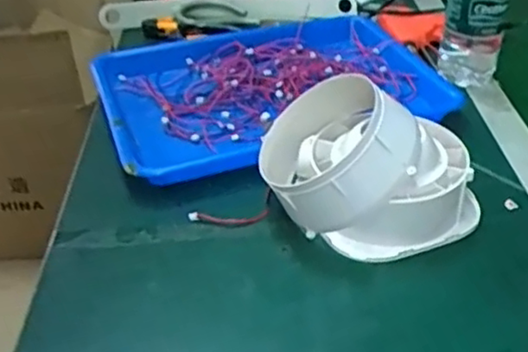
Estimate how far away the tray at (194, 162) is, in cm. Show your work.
Edges: (120, 165), (458, 89)
True size ≈ 37.8 cm
Apparent size = sqrt((458 - 120)^2 + (165 - 89)^2) = 346 px
Focal length ≈ 670 px
Distance from the camera = focal length * true size / apparent size = 670 * 37.8 / 346 = 73.2 cm
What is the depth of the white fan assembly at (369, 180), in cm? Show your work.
Edges: (282, 111), (471, 233)
True size ≈ 18.4 cm
Apparent size = sqrt((471 - 282)^2 + (233 - 111)^2) = 225 px
Distance from the camera = focal length * true size / apparent size = 670 * 18.4 / 225 = 54.8 cm
